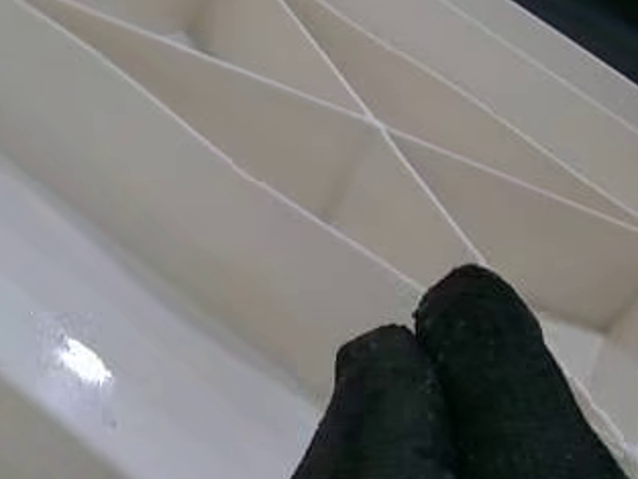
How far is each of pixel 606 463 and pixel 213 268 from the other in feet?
0.329

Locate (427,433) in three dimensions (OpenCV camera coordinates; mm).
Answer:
(9, 16, 67)

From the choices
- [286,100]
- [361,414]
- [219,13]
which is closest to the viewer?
[361,414]

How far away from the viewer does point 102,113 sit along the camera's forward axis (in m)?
0.157

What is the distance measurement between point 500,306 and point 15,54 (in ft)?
0.368

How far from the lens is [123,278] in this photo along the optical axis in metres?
0.153

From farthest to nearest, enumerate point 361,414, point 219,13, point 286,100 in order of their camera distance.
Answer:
point 219,13 → point 286,100 → point 361,414

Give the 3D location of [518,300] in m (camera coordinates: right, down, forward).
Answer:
(0.023, 0.007, 0.093)

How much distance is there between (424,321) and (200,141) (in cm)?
7.3

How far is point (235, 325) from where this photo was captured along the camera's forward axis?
0.502 feet

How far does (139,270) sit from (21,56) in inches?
1.78

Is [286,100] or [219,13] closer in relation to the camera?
[286,100]

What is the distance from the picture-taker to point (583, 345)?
0.204 m

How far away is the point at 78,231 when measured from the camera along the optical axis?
0.157 m

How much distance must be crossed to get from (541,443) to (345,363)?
0.084ft

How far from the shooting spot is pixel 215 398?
140 mm

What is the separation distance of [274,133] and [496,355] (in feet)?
0.368

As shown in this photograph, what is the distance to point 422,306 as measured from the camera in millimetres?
98

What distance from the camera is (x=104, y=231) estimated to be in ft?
0.522

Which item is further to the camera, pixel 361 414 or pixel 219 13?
pixel 219 13

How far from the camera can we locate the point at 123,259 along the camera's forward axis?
15.6cm

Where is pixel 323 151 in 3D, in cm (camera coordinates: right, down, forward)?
(0.1, -1.9, 18.0)
